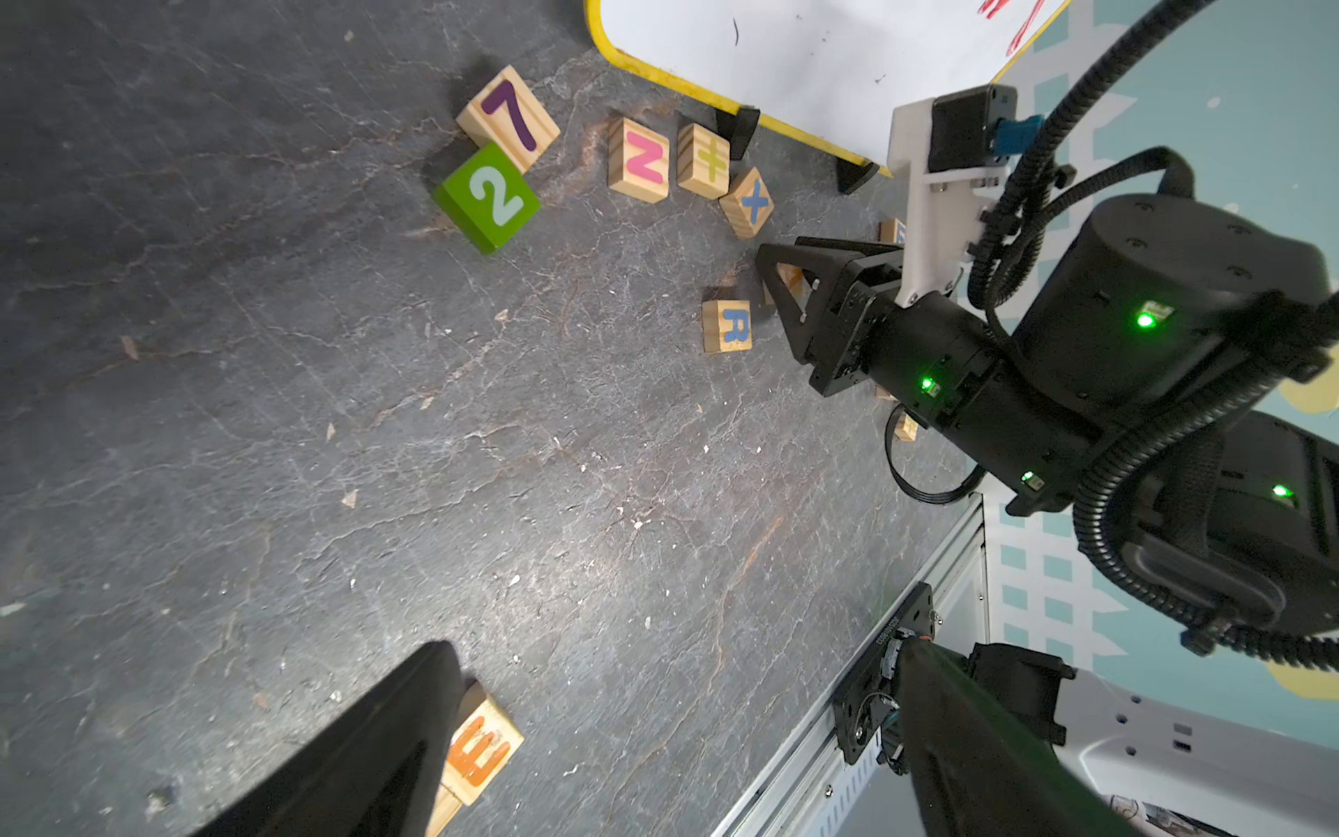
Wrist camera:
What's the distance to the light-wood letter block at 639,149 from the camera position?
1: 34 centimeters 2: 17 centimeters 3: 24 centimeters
3
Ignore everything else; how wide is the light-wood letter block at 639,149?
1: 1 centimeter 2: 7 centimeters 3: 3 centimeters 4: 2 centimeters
3
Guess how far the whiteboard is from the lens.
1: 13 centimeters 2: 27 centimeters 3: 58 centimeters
2
